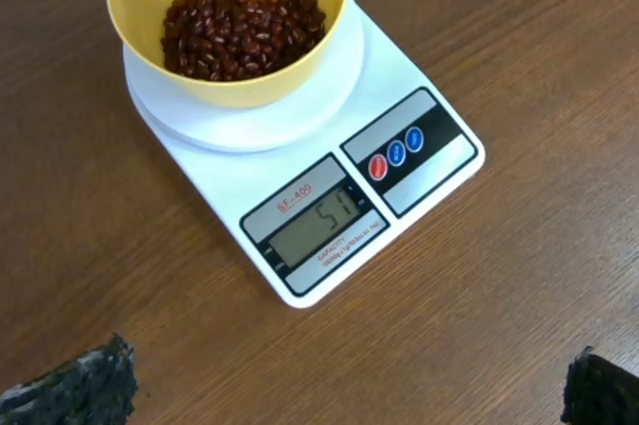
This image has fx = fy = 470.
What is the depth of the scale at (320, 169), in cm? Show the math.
True size ≈ 15.1 cm
Edges: (200, 191), (388, 39)
Size in the image = √((388 - 200)² + (191 - 39)²) = 242 px
Distance = focal length × true size / size in the image = 470 × 15.1 / 242 = 29.3 cm
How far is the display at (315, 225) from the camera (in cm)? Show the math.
True size ≈ 5.2 cm
Edges: (279, 253), (351, 199)
Size in the image = √((351 - 279)² + (253 - 199)²) = 90 px
Distance = focal length × true size / size in the image = 470 × 5.2 / 90 = 27.2 cm
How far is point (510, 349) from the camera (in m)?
0.270
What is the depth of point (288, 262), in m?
0.261
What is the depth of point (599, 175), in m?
0.304
